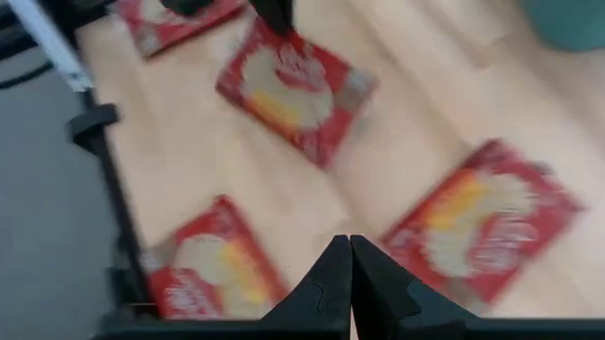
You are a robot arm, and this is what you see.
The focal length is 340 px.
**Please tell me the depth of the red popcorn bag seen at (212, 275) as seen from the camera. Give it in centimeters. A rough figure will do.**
Roughly 30 cm.

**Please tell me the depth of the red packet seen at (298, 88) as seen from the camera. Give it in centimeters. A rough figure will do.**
Roughly 34 cm.

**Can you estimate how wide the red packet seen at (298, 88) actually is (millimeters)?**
95 mm wide.

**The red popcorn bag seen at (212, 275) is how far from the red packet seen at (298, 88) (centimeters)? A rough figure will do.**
About 20 cm apart.

